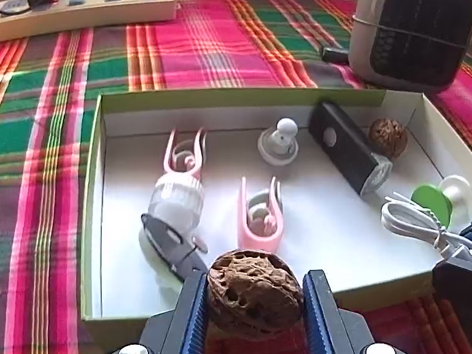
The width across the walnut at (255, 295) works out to 27 mm.
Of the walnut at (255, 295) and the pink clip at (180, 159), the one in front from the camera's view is the walnut.
